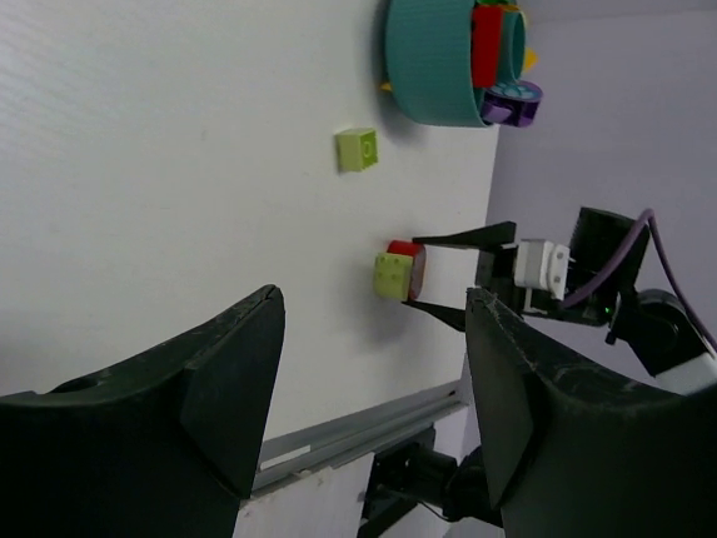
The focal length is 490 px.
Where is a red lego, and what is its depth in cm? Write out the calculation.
Position in the image: (488, 18)
Opposite edges: (488, 5), (488, 88)
Apparent size = 88 - 5 = 83 px
Physical size ~ 6.6 cm
Distance from the camera = focal length * physical size / apparent size = 490 * 6.6 / 83 = 39.0 cm
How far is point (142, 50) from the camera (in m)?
0.246
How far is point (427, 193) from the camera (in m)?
0.613
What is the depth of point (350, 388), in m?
0.494
